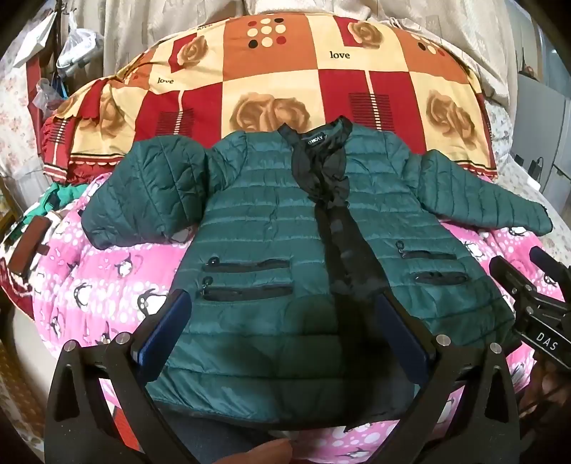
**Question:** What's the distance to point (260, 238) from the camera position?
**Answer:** 0.313 m

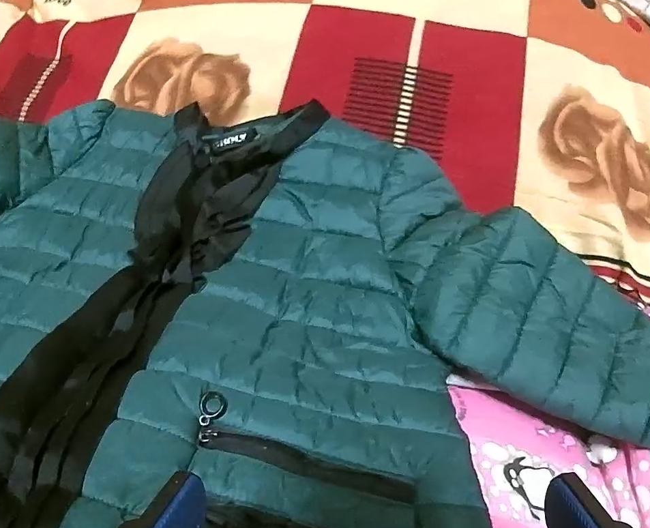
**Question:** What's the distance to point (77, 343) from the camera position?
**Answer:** 0.232 m

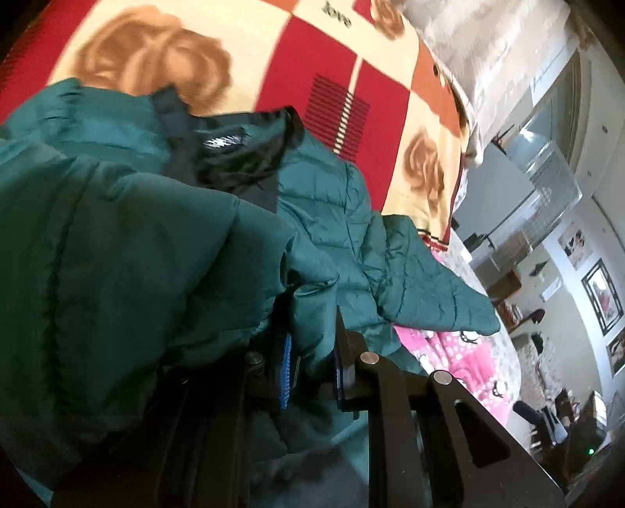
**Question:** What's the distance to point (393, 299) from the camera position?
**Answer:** 0.314 m

